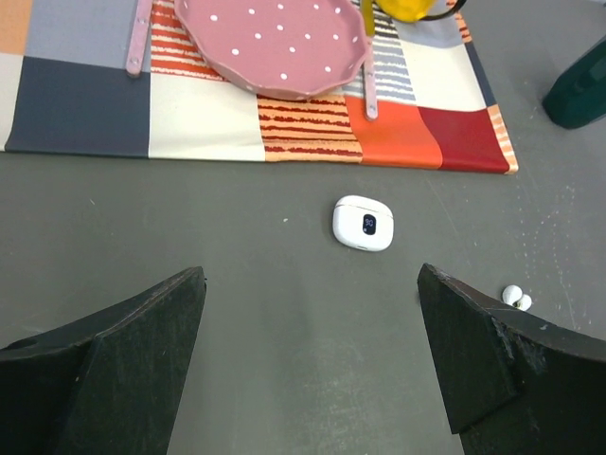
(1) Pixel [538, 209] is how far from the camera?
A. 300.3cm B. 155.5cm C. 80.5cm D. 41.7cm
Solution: D. 41.7cm
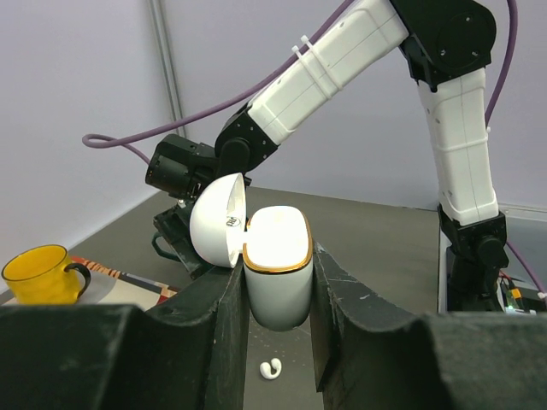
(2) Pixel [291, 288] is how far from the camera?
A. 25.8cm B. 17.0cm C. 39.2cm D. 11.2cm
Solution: D. 11.2cm
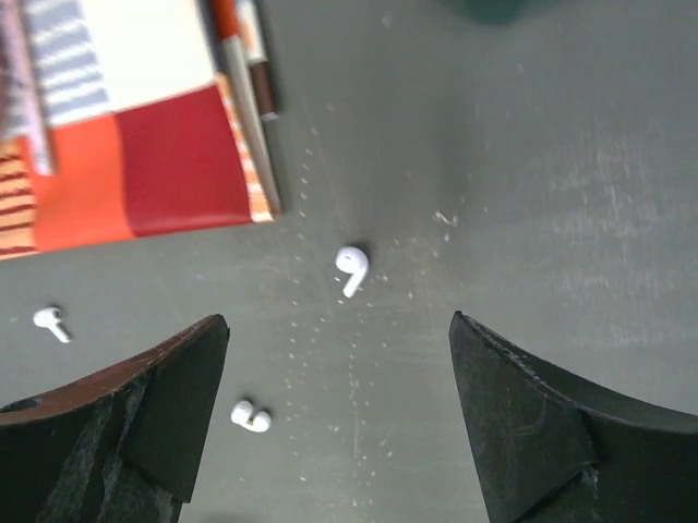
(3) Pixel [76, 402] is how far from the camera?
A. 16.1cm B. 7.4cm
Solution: B. 7.4cm
